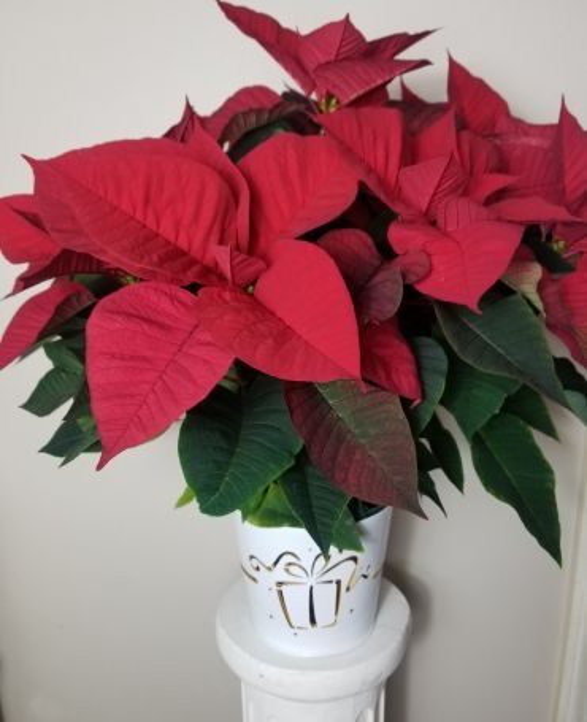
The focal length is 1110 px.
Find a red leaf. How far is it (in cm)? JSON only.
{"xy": [140, 208], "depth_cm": 87.9}
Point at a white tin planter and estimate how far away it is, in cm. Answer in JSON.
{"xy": [313, 587], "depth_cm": 110.9}
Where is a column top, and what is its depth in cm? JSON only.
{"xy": [313, 668], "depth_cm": 115.6}
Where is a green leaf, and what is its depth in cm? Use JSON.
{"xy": [519, 476], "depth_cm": 103.0}
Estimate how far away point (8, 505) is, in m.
1.479
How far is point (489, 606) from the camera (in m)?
1.550
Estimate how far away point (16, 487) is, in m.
1.469
